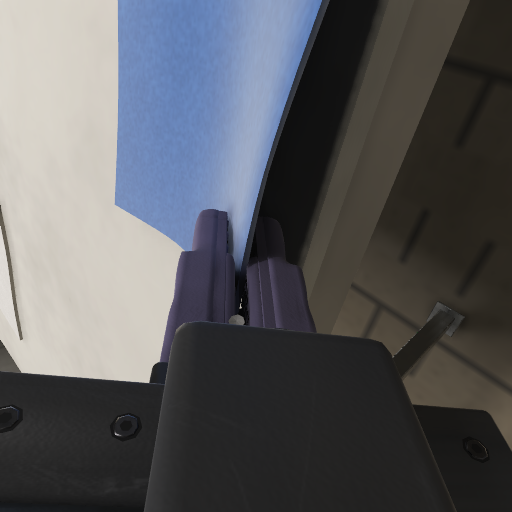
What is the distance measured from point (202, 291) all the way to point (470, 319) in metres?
1.015

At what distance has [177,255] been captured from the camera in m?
0.240

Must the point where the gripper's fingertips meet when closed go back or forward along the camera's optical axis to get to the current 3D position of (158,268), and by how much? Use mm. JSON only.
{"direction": "forward", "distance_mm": 102}

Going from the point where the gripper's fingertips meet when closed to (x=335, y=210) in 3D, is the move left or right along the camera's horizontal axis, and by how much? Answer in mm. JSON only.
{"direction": "right", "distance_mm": 41}

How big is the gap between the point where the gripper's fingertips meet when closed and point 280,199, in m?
0.030

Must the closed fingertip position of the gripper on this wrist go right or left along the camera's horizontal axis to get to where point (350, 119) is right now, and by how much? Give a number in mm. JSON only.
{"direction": "right", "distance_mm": 41}

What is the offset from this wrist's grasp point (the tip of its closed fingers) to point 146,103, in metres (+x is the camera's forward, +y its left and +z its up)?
(0.039, 0.045, 0.069)

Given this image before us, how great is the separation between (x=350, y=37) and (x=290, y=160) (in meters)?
0.048

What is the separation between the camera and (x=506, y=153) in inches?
32.11

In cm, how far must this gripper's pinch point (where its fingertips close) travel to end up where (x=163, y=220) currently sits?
7.3

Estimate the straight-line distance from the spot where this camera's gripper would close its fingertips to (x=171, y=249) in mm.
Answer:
94

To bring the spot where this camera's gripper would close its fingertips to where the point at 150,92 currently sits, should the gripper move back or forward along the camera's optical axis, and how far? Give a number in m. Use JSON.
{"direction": "forward", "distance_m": 0.034}

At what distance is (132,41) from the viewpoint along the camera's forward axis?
19.0 centimetres

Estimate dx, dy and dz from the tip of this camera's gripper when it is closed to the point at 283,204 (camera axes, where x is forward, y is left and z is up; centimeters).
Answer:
(1.3, -2.0, 1.7)

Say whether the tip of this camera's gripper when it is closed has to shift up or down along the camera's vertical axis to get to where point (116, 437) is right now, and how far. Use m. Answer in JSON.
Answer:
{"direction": "down", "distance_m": 0.032}

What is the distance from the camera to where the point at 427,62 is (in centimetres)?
17.1

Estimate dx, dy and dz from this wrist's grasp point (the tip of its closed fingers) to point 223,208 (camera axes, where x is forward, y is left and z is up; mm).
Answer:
(3, 5, 14)

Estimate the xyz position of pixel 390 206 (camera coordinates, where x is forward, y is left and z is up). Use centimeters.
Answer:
(102.1, -33.8, 12.4)

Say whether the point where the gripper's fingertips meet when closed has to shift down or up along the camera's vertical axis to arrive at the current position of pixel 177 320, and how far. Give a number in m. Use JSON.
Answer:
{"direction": "down", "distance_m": 0.020}
